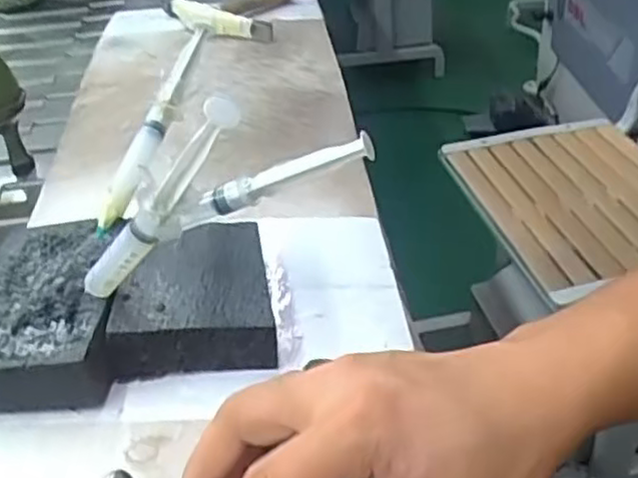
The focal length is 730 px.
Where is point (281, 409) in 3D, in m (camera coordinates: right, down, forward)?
(-0.015, 0.068, 0.288)

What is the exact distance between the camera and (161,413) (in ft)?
1.226

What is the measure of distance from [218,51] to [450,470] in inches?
22.89

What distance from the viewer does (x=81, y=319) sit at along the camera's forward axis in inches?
15.09

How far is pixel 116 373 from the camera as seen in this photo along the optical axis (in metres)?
0.389

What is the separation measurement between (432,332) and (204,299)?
37.94 inches

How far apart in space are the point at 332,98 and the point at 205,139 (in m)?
0.384

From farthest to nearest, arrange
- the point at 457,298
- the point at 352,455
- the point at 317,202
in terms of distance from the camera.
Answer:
1. the point at 457,298
2. the point at 317,202
3. the point at 352,455

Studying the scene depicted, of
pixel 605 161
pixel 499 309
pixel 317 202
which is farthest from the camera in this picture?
pixel 499 309

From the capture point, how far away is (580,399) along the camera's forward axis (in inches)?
11.38

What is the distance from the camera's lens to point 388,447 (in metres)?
0.261

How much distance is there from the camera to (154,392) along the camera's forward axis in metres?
0.385

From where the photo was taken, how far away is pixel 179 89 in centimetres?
48.5

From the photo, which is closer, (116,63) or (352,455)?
(352,455)

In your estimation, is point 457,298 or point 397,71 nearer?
point 457,298

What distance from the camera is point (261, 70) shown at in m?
0.707

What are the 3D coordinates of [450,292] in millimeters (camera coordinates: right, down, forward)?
(255, 104, 1412)

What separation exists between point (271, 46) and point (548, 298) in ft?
1.364

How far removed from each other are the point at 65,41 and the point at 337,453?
0.886 metres

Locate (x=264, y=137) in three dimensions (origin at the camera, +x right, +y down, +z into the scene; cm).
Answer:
(-4.5, -8.4, 60.1)

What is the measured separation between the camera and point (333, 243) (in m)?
0.481

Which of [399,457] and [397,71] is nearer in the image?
[399,457]

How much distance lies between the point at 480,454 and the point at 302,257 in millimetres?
226
